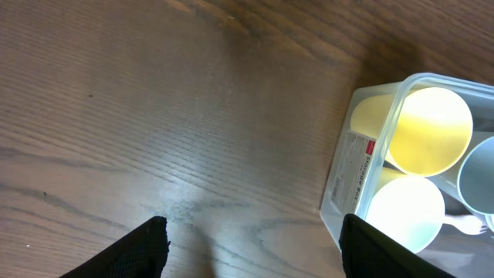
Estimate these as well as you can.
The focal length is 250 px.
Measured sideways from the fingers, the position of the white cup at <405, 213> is 14.0 cm right.
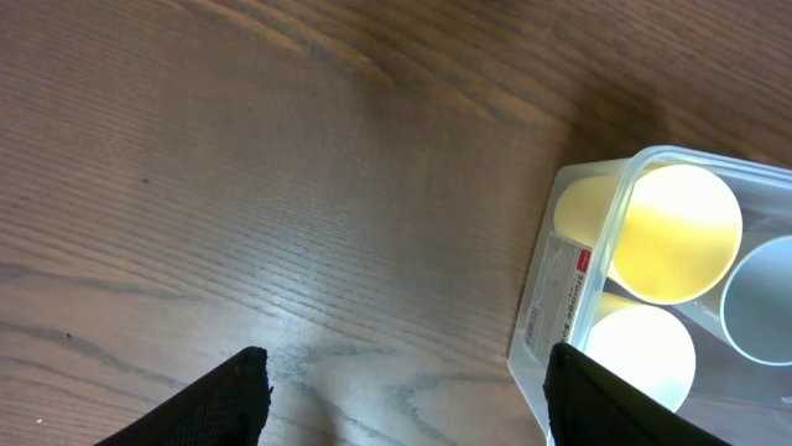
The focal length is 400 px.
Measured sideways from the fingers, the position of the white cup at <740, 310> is 20.5 cm right.
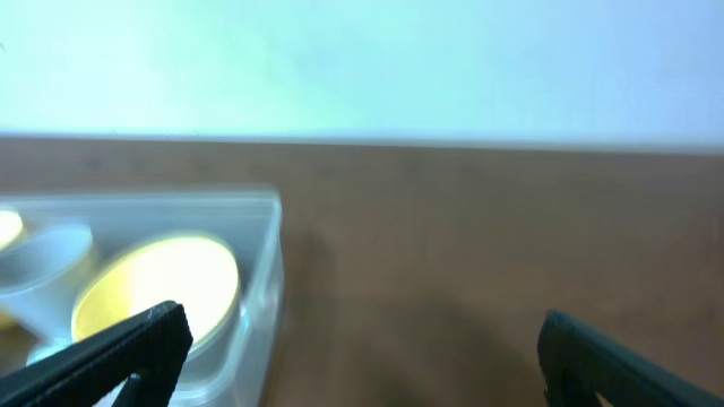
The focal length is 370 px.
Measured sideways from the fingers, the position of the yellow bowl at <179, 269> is 15.8 cm left.
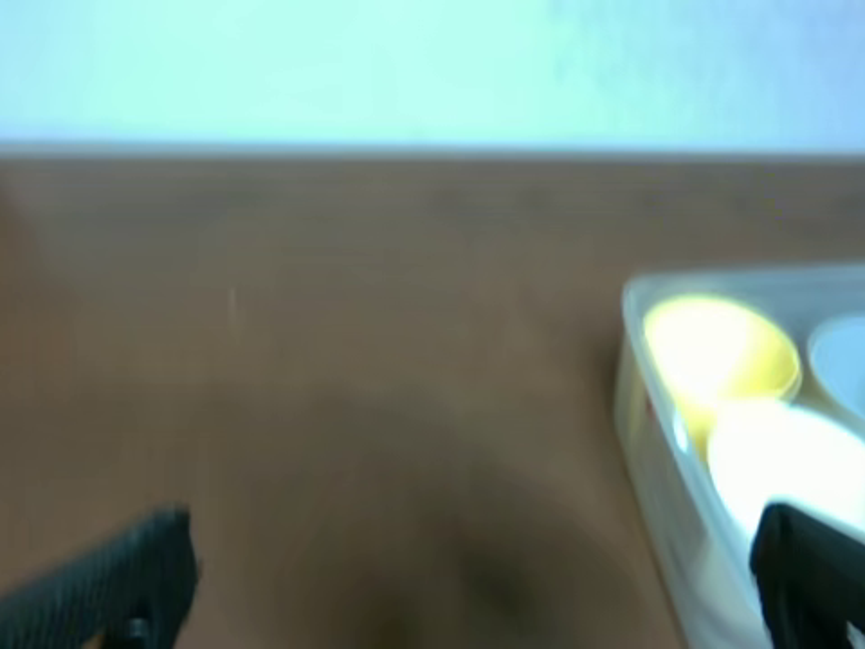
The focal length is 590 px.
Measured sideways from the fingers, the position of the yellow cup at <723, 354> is 14.2 cm right.
